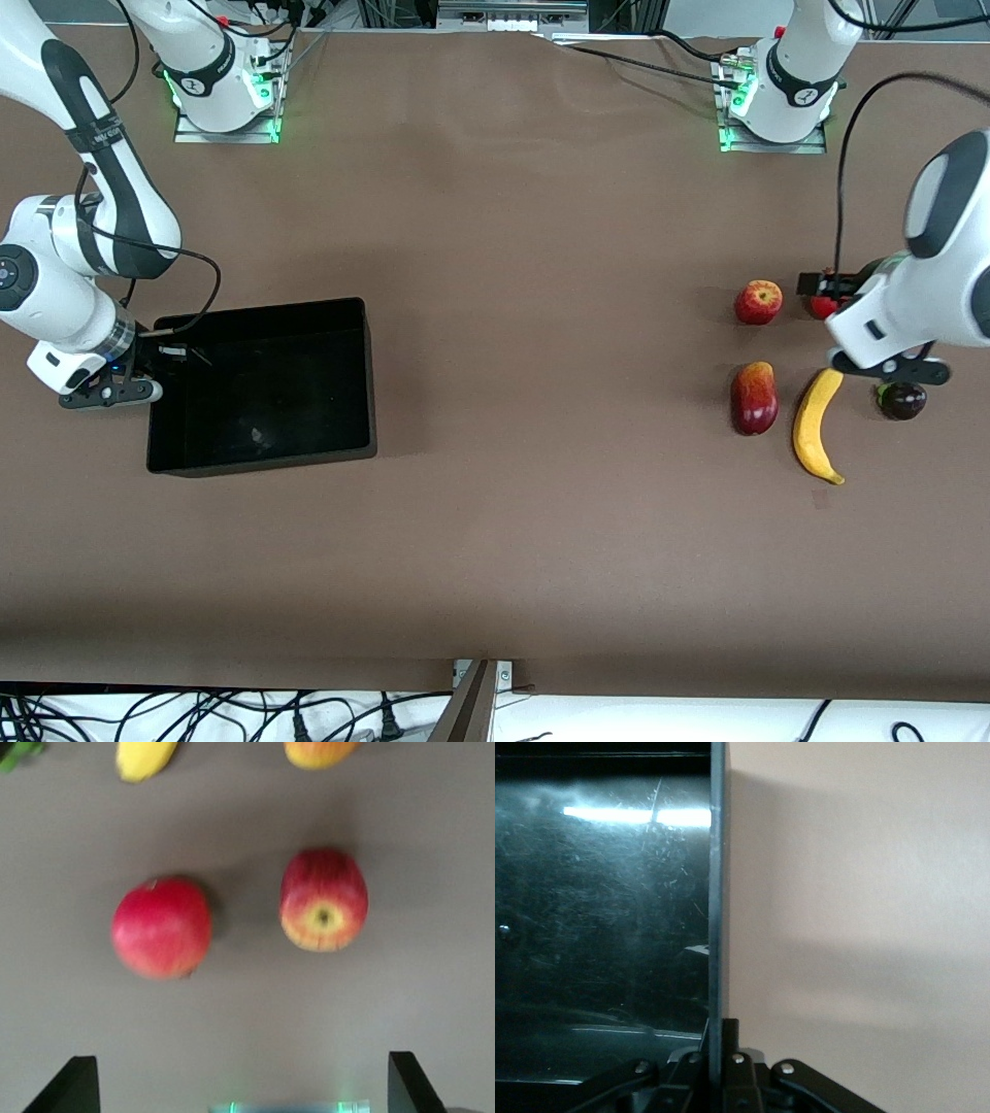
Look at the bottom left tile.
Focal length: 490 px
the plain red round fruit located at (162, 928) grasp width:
7.9 centimeters
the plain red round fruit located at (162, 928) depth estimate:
37.3 centimeters
